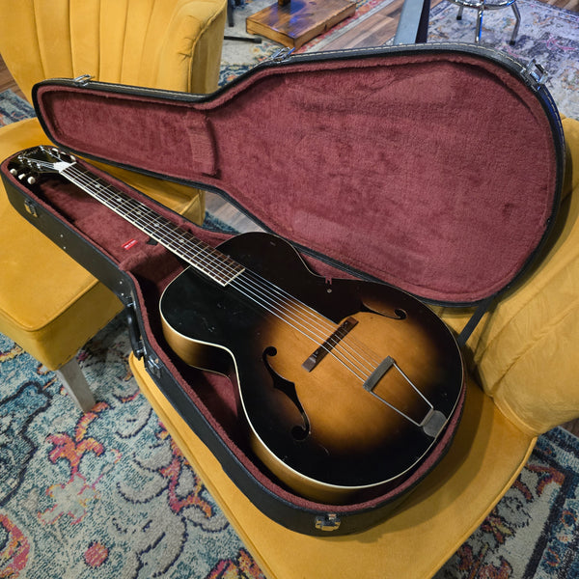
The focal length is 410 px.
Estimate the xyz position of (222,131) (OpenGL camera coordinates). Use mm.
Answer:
(-141, 332, -865)

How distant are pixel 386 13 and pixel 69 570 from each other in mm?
3002

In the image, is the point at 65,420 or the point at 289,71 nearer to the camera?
the point at 289,71

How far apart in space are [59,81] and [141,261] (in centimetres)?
51

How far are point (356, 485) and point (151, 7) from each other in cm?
112

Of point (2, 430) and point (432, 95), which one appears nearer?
point (432, 95)

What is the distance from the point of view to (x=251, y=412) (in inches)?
25.5

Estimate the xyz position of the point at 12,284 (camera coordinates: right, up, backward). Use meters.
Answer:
(-0.61, 0.01, -0.91)

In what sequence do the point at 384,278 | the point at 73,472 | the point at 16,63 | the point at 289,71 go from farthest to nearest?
the point at 16,63
the point at 73,472
the point at 384,278
the point at 289,71

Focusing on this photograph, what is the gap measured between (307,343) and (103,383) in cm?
72

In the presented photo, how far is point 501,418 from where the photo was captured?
0.77 metres

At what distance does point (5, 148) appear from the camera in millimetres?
1171

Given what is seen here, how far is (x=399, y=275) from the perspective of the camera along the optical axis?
816 millimetres

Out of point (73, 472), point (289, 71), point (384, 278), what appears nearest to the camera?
point (289, 71)

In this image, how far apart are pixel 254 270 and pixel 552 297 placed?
0.52 metres

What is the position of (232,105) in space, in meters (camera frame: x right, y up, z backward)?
(-0.11, 0.36, -0.81)

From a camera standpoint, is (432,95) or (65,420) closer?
(432,95)

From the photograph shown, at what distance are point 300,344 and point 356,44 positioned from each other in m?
2.17

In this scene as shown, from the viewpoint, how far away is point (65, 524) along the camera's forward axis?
0.94 m

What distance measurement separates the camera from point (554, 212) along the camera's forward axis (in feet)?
1.92

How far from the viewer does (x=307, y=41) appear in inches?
90.2

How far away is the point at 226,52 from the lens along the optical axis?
223 centimetres

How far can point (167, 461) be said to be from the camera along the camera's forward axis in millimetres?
1046
